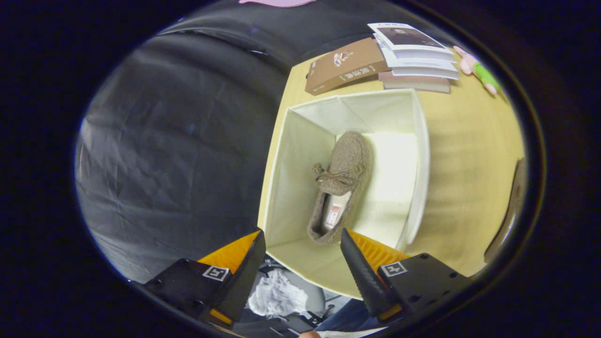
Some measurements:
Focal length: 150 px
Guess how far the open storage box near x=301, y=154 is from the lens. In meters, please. Maybe 0.288 m.
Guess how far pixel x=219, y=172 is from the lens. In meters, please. Maybe 0.608 m.
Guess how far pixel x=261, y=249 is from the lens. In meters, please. Maybe 0.128 m.
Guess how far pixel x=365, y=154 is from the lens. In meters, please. Maybe 0.267 m.
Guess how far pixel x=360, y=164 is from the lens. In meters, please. Maybe 0.266 m.
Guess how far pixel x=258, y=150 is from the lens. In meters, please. Maybe 0.740 m.
